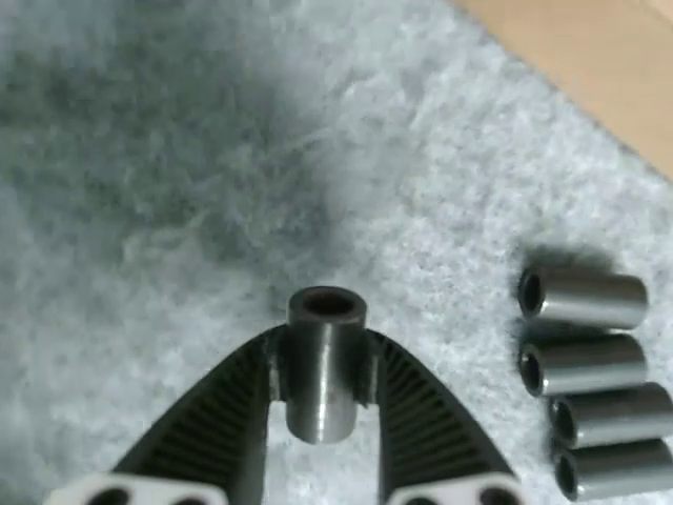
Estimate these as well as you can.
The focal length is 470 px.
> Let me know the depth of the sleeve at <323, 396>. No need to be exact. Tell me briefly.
Roughly 0.11 m from the viewpoint.
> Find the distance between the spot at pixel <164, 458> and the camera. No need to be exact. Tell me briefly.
0.08 m.
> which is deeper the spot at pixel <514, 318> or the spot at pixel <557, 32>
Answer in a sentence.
I'd go with the spot at pixel <514, 318>.
